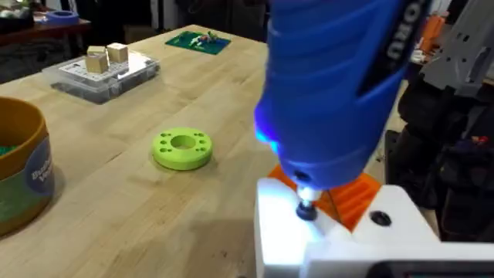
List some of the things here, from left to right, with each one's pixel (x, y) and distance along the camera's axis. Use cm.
1. brown cylindrical container: [22, 125]; 32.5 cm
2. blue tape roll: [52, 17]; 122.8 cm
3. clear plastic organizer box: [72, 77]; 52.3 cm
4. wooden cube: [92, 49]; 54.7 cm
5. wooden cube: [98, 63]; 53.1 cm
6. wooden cube: [117, 52]; 57.9 cm
7. lime green disc: [182, 148]; 43.5 cm
8. green square baseplate: [184, 40]; 87.1 cm

